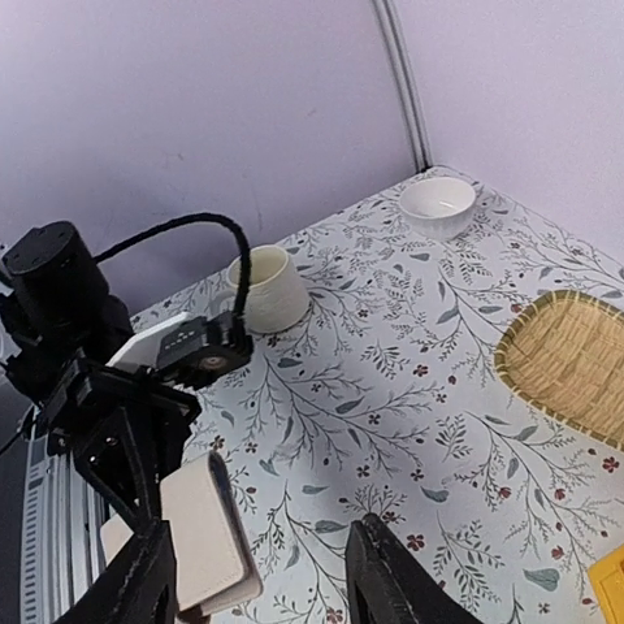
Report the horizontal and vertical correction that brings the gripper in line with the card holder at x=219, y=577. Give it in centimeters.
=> 1.7cm left, 9.7cm down
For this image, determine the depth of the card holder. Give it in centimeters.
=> 17.5cm
